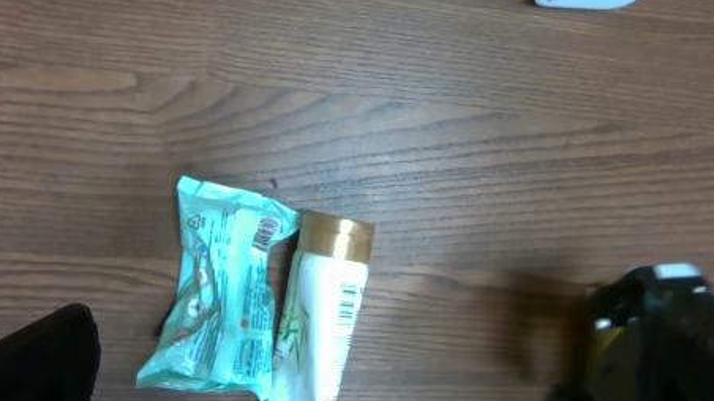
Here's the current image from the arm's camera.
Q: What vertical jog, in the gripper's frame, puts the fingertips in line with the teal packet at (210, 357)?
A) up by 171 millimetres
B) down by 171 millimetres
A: B) down by 171 millimetres
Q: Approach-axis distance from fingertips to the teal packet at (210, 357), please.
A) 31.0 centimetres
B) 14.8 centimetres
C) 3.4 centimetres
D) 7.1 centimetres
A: B) 14.8 centimetres
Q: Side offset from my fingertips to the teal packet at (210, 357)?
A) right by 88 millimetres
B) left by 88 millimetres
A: B) left by 88 millimetres
